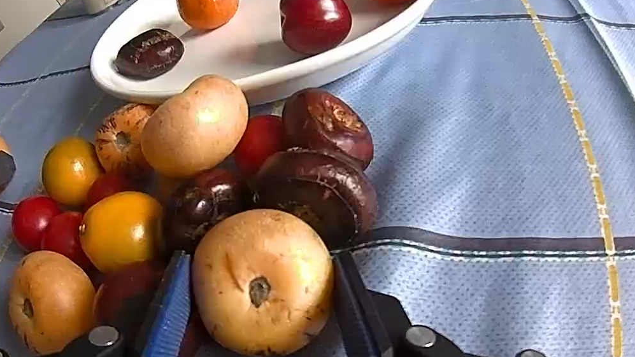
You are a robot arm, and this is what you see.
Input: Is the tan fruit seen at (260, 268) small enough across to fit between gripper fingers set to 4 inches? Answer yes or no.
Output: yes
Input: Find the white oval plate seen at (246, 49) in the image. Is the red fruit seen at (34, 213) to the right or left of it?
Output: left
Input: Taking the tan fruit seen at (260, 268) as the reference point, is the red fruit seen at (34, 213) to the right or to the left in the picture?
Output: left
Input: The tan fruit seen at (260, 268) doesn't move, so does the white oval plate seen at (246, 49) have to travel farther from the camera or closer to the camera to get to it?
Output: closer
Input: Is the white oval plate seen at (246, 49) down or up from the tan fruit seen at (260, 268) as it appears in the image?
Output: up
